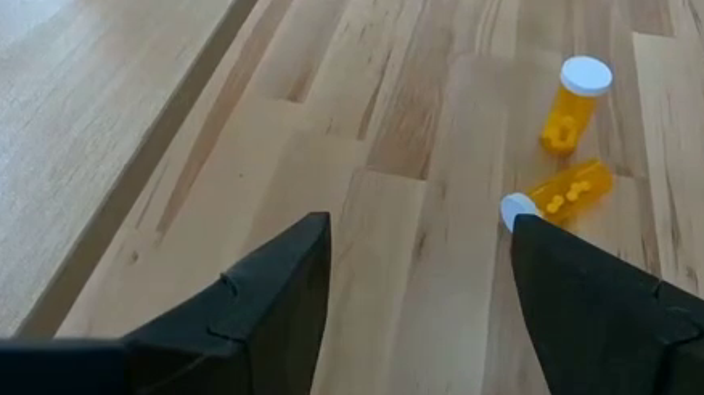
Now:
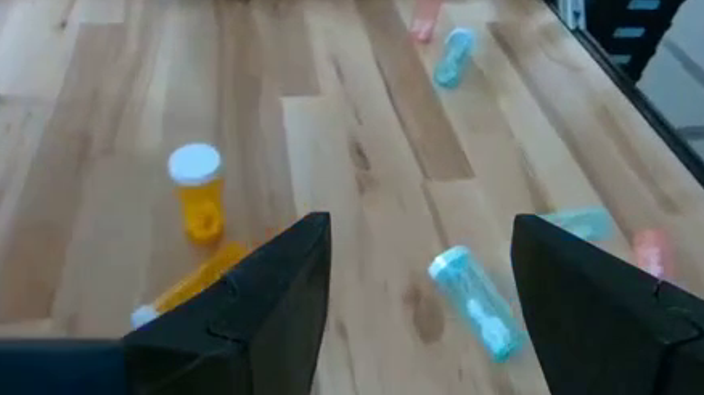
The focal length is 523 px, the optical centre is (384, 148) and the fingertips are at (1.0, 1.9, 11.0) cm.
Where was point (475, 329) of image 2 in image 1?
out of view
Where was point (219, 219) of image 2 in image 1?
[574, 134]
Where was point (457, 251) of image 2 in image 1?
out of view
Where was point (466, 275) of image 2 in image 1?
out of view
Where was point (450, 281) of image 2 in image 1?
out of view
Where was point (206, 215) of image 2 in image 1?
[563, 128]
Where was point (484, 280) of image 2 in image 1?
out of view
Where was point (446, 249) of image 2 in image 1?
out of view
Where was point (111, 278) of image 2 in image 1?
[474, 161]
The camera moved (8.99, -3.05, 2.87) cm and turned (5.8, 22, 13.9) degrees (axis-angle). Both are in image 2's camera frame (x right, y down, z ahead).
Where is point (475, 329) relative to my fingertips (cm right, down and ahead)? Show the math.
Match in image 1: out of view, so can't triangulate
Depth ~ 29.7 cm
Right of the camera = (x - centre x) * depth / focal length = (475 - 384) * 29.7 / 523 = 5.2 cm
Down from the camera = (y - centre y) * depth / focal length = (329 - 148) * 29.7 / 523 = 10.3 cm
Offset = (right, down, depth) - fingertips = (5.2, 10.3, 29.7) - (1.0, 1.9, 11.0) = (4.2, 8.4, 18.7) cm
Would closing now pinch that exact spot? no
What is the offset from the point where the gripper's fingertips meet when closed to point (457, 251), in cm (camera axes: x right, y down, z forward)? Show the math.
Match in image 1: out of view, so can't triangulate
Depth ~ 30.5 cm
Right of the camera = (x - centre x) * depth / focal length = (457 - 384) * 30.5 / 523 = 4.3 cm
Down from the camera = (y - centre y) * depth / focal length = (251 - 148) * 30.5 / 523 = 6.0 cm
Offset = (right, down, depth) - fingertips = (4.3, 6.0, 30.5) - (1.0, 1.9, 11.0) = (3.3, 4.1, 19.5) cm
Would closing now pinch that exact spot? no
